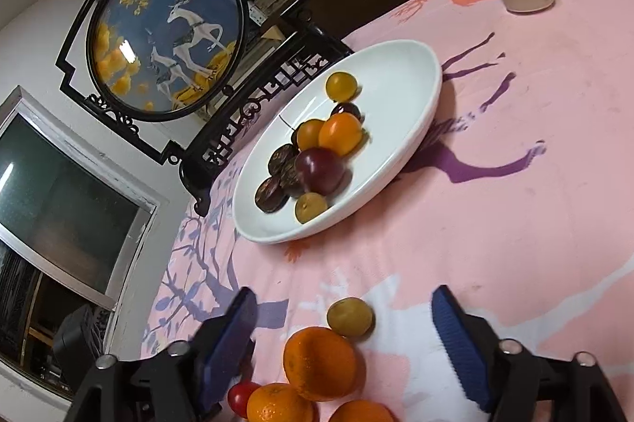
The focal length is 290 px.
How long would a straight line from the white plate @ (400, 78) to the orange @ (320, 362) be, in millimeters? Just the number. 261
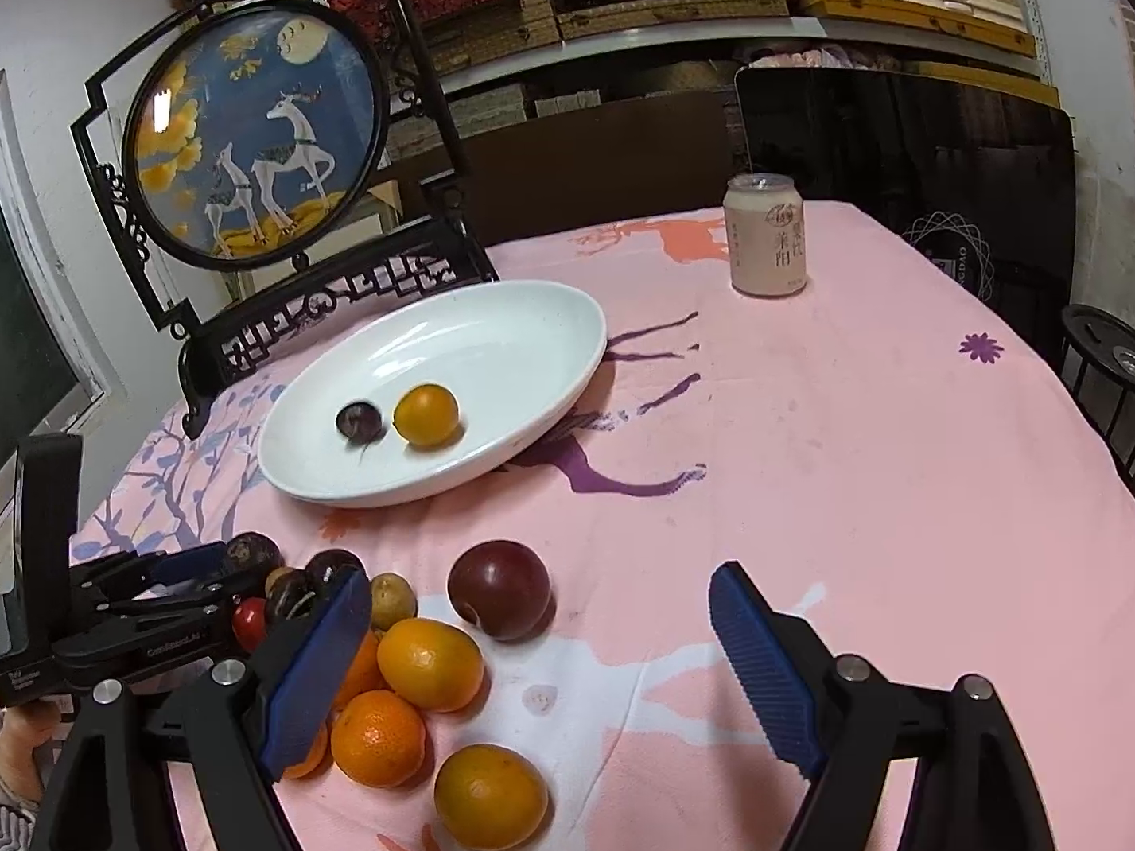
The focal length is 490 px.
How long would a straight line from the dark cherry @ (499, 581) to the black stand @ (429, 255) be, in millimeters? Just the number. 420
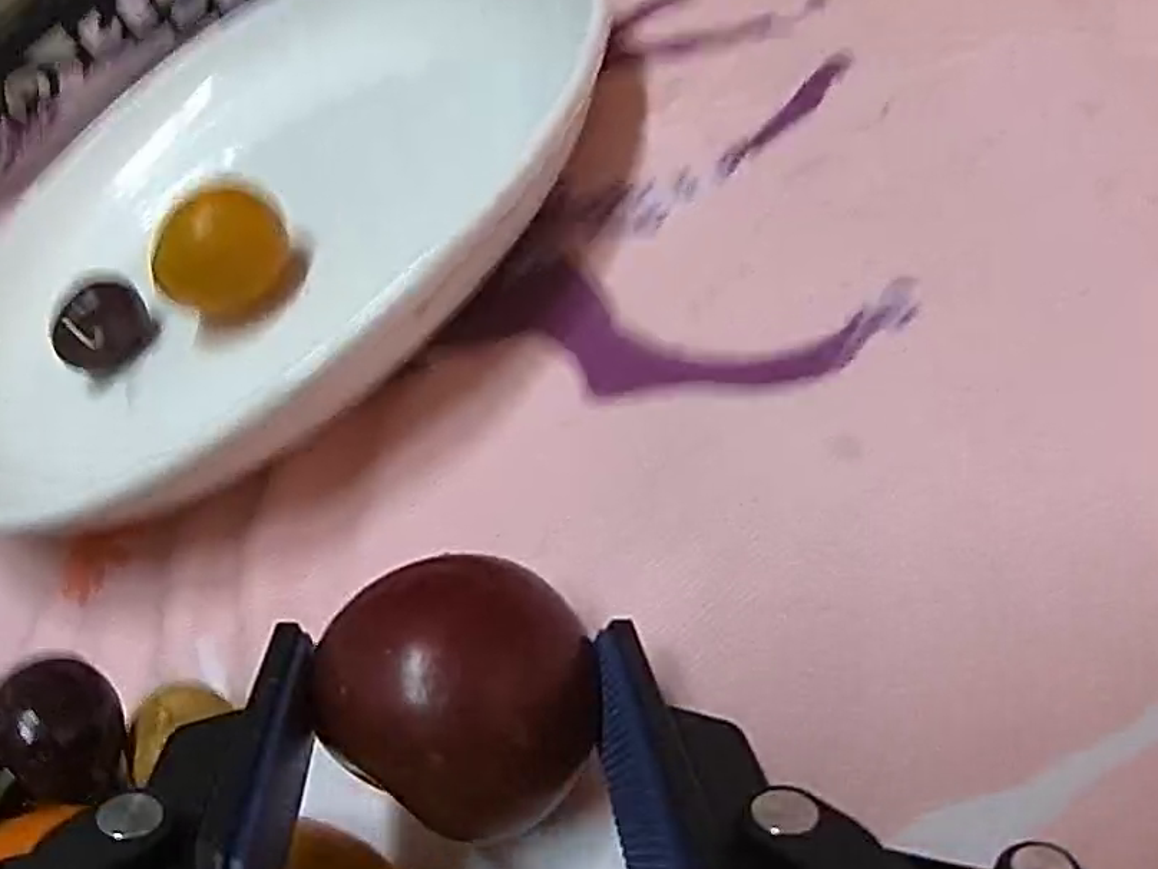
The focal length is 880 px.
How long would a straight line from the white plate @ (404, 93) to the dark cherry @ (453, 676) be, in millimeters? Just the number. 225
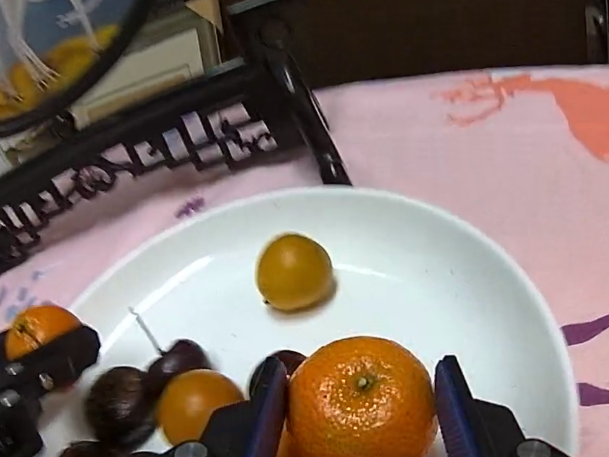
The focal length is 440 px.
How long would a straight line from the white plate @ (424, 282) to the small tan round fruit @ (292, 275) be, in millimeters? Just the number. 61
